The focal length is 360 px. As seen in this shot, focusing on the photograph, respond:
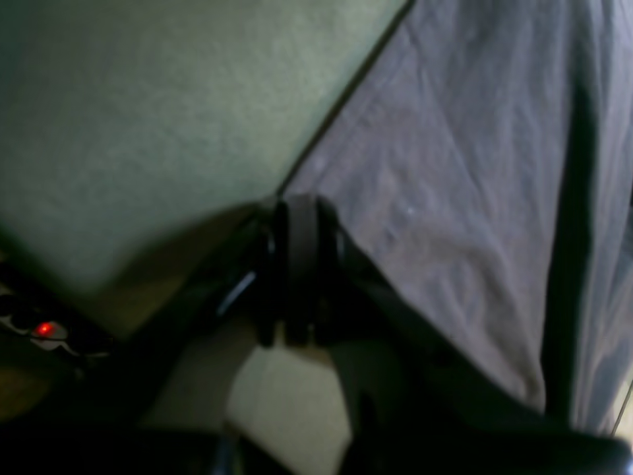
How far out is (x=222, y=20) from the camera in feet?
0.311

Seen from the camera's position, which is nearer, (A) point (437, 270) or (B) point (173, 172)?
(B) point (173, 172)

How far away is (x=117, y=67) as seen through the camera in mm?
80

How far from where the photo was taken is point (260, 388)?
0.122 meters

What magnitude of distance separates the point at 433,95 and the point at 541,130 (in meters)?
0.113

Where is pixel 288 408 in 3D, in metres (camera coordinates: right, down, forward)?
(-0.011, 0.063, 0.132)

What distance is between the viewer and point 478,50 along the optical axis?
17.8cm

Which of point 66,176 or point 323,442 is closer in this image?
point 66,176

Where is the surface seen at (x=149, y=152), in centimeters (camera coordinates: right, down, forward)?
(-4.2, -2.1, 8.7)

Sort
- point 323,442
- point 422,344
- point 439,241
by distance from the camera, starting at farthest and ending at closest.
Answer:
point 439,241 > point 323,442 > point 422,344

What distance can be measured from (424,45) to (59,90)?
136 millimetres

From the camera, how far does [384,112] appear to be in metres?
0.140

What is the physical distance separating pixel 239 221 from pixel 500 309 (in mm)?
184

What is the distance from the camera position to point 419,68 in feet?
0.497

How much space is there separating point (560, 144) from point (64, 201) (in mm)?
287

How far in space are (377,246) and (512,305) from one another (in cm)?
12.9

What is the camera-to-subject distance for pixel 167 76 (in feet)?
0.288

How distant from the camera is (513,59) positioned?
0.653 ft

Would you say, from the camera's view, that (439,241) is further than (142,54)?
Yes

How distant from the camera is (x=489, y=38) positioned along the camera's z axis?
7.18 inches

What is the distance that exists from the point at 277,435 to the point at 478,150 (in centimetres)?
16.0

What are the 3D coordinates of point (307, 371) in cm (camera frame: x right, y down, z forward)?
(-0.4, 5.1, 13.5)

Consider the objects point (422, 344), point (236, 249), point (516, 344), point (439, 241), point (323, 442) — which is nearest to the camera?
point (422, 344)
